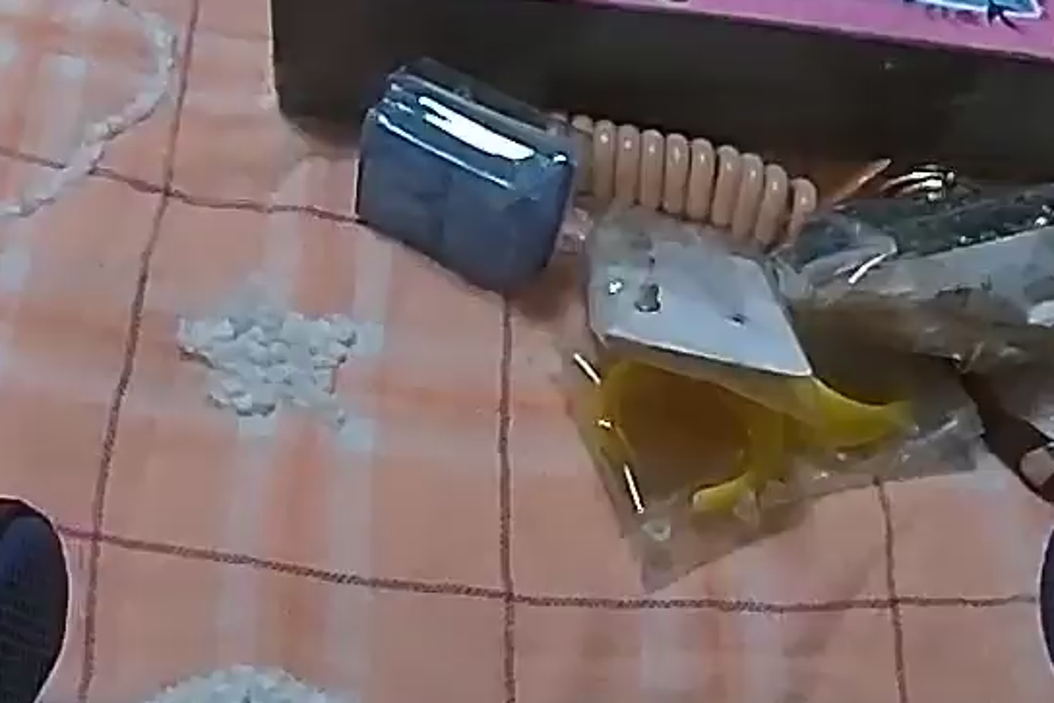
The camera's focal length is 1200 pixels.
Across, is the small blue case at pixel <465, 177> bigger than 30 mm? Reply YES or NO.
YES
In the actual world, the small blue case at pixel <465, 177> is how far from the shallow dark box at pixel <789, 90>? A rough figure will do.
82 mm
